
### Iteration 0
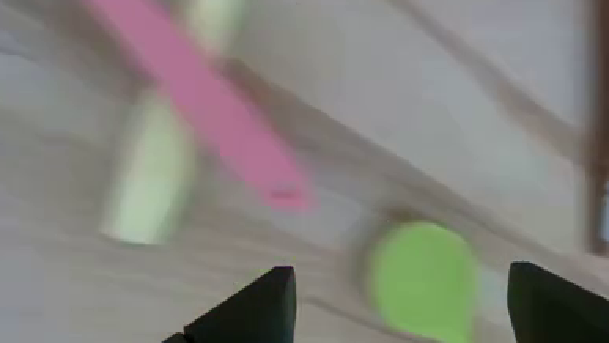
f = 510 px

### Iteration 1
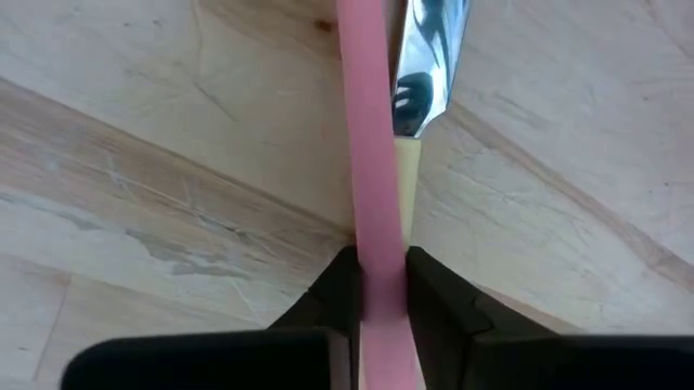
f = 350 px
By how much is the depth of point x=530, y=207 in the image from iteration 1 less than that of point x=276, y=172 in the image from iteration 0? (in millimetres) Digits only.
41
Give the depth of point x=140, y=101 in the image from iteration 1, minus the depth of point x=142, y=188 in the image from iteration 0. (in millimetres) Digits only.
-69
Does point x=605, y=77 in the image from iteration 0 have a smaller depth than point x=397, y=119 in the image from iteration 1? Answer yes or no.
no
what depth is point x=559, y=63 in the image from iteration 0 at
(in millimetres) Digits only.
181
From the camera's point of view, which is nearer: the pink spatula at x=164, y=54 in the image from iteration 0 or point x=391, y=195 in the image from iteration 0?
pink spatula at x=164, y=54 in the image from iteration 0
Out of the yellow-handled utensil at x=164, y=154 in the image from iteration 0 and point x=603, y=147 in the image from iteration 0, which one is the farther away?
point x=603, y=147 in the image from iteration 0
